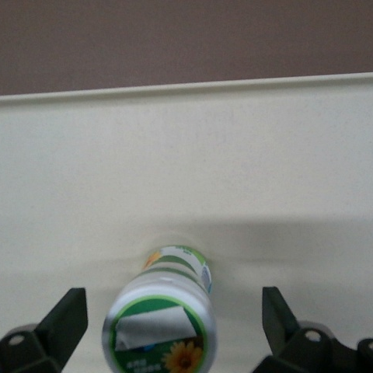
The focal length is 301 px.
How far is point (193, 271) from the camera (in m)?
0.171
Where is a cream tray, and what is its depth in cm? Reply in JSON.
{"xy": [253, 155], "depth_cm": 21.6}
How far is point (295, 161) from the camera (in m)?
0.215
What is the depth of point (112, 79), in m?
0.220
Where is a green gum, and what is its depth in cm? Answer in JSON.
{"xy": [161, 325], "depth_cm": 12.8}
